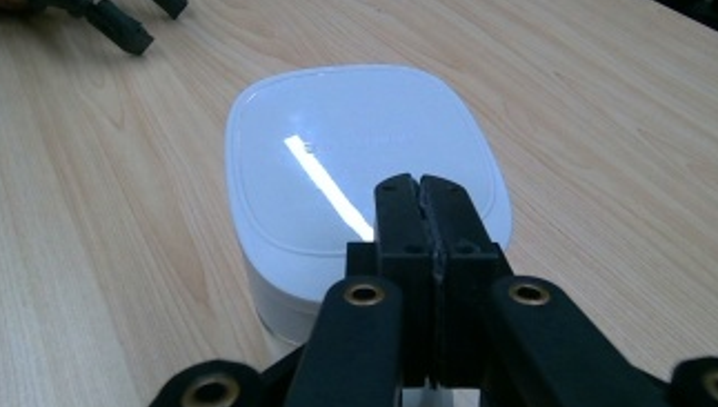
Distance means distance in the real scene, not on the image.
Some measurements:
Distance (the spot at pixel (172, 190), the spot at pixel (621, 214)): 0.26 m
the spot at pixel (621, 214) observed depth: 0.28 m
the spot at pixel (172, 190) camera range: 0.28 m
further back: the spot at pixel (232, 65) or the spot at pixel (679, 285): the spot at pixel (232, 65)
